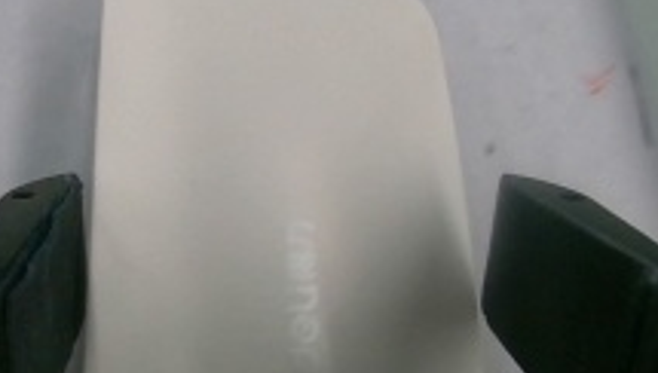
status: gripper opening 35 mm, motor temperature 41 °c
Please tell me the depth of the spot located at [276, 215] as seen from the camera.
110 mm
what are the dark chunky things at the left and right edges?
they look like the fingers of the gripper.
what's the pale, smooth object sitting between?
the two dark gripper fingers
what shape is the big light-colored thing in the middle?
it's roughly a rectangle with a rounded corner at the top right.
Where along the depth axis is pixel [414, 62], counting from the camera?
131 mm
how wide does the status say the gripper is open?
35 mm
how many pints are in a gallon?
there are 8 pints in a gallon.
